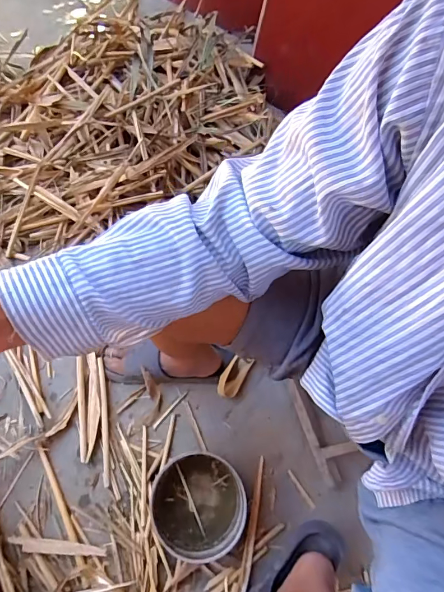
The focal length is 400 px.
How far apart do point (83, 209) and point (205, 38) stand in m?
0.61

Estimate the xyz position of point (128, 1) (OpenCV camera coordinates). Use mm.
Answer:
(-336, -1066, 1336)

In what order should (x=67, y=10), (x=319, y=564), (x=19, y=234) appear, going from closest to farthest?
(x=319, y=564)
(x=19, y=234)
(x=67, y=10)

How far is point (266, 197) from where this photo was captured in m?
0.32

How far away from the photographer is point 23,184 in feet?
2.99

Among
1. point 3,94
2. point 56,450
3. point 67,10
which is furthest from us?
point 67,10

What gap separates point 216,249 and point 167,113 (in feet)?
2.48

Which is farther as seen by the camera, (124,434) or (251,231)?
(124,434)

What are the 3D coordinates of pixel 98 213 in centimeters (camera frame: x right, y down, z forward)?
(-28.4, -19.0, 88.9)

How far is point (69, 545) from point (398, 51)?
842mm

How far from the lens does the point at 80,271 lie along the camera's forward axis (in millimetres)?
334

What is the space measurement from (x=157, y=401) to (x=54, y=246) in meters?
0.42

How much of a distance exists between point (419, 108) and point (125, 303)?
25.5 cm

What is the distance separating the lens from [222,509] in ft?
2.55

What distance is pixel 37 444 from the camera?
0.75 m

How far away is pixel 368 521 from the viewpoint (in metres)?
0.52

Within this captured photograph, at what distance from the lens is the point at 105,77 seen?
1011 mm

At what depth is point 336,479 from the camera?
821 millimetres

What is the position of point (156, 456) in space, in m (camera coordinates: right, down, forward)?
(-0.128, 0.303, 0.796)

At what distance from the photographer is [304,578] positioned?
2.214 feet

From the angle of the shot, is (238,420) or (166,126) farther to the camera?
(166,126)

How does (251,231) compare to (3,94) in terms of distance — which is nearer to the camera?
(251,231)

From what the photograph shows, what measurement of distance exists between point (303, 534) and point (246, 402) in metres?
0.23
